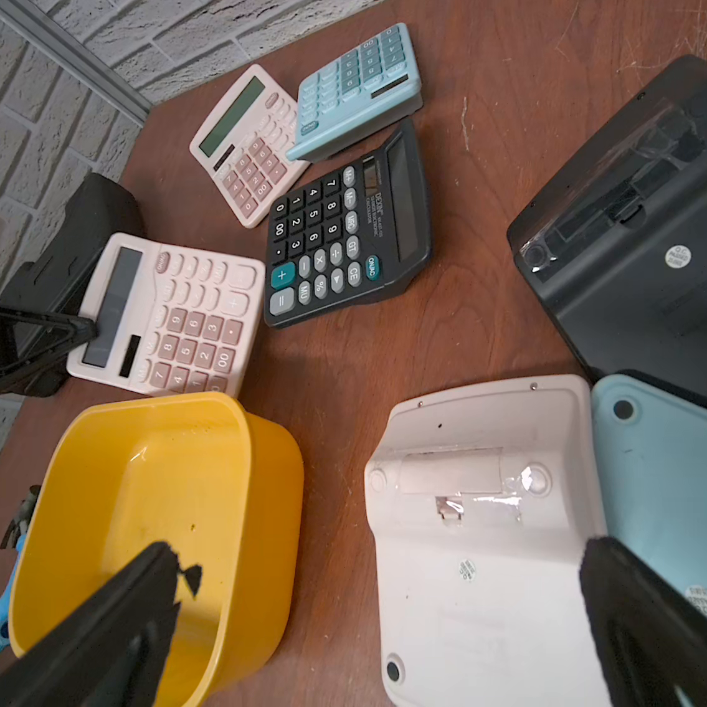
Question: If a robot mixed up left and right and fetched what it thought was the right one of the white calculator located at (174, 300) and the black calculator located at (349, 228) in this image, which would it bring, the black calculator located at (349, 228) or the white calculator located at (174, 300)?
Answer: the white calculator

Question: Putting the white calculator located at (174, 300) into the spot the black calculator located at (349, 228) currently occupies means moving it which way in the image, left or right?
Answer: right

